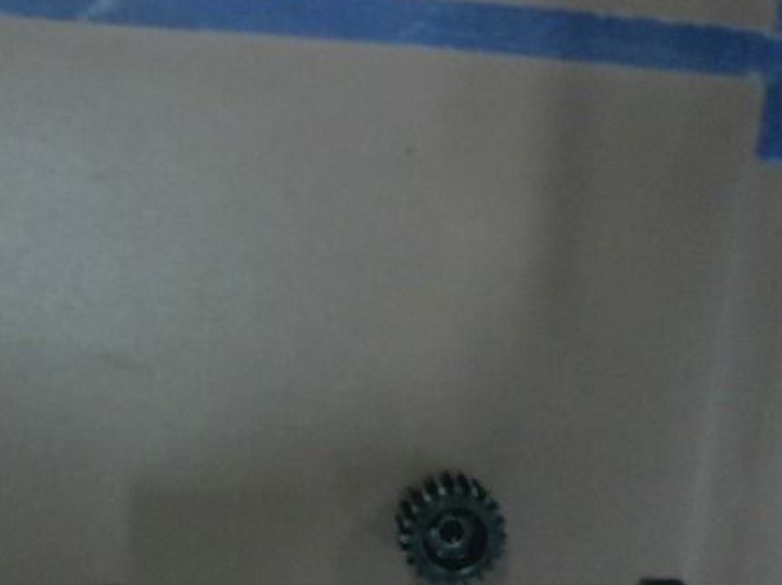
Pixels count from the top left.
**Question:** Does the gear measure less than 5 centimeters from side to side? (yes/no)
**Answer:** Yes.

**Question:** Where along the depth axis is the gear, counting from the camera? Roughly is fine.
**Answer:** 17 centimeters.

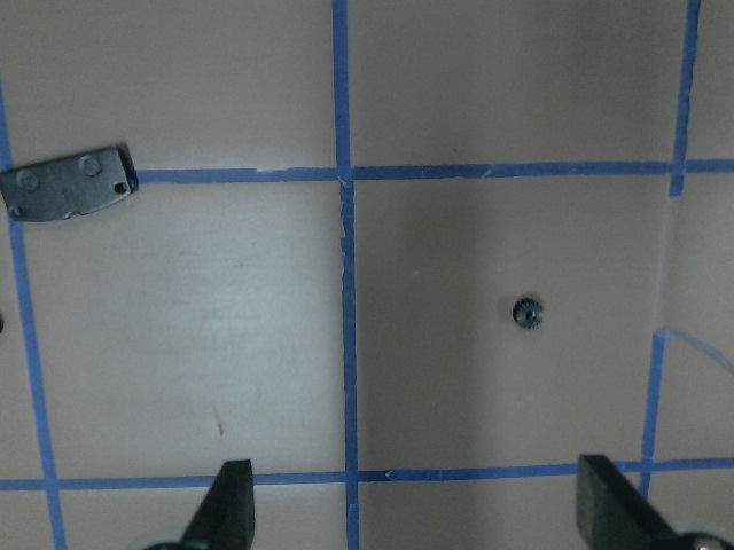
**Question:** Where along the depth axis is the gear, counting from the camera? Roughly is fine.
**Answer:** 40 centimeters.

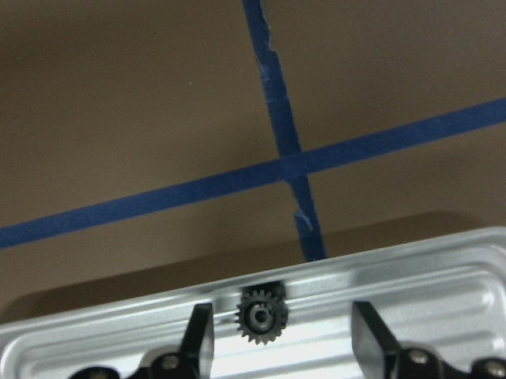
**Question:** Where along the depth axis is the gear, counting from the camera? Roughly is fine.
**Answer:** 15 centimeters.

